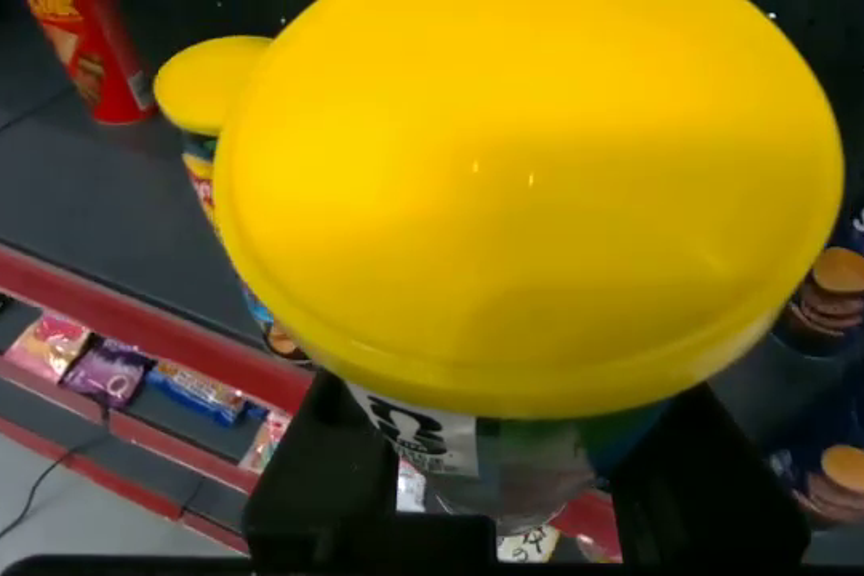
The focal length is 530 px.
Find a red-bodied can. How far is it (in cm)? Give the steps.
Position in the image: (85, 31)
Edge pixels: (66, 69), (126, 39)
Apparent size = sqrt((126 - 66)^2 + (69 - 39)^2) = 67 px
Physical size: about 5.8 cm
Distance = focal length * physical size / apparent size = 530 * 5.8 / 67 = 45.9 cm
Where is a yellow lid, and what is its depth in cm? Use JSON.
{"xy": [202, 77], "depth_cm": 21.7}
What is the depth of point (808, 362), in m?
0.36
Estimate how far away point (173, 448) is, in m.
0.73
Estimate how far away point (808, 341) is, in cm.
36.1
